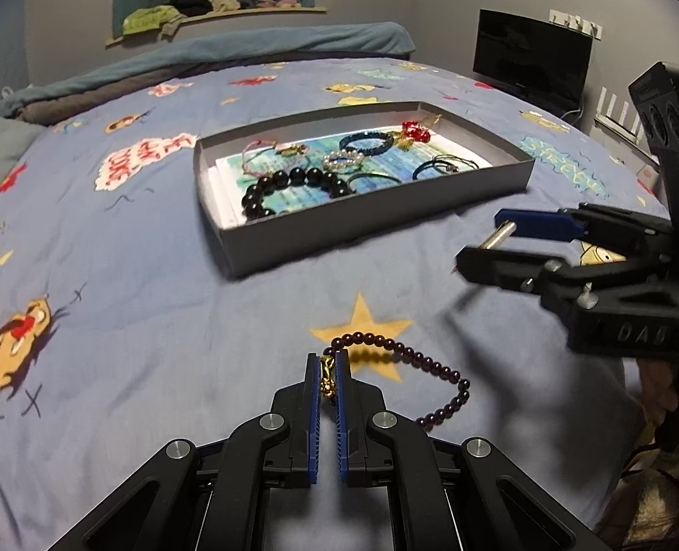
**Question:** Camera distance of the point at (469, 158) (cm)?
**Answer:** Approximately 30cm

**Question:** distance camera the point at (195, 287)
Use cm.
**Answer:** Approximately 17cm

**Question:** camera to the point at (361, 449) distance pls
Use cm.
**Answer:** Approximately 7cm

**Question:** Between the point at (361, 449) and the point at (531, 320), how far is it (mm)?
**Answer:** Approximately 144mm

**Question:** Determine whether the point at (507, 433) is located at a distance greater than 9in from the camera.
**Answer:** No

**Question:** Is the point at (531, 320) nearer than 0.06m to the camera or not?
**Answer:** No

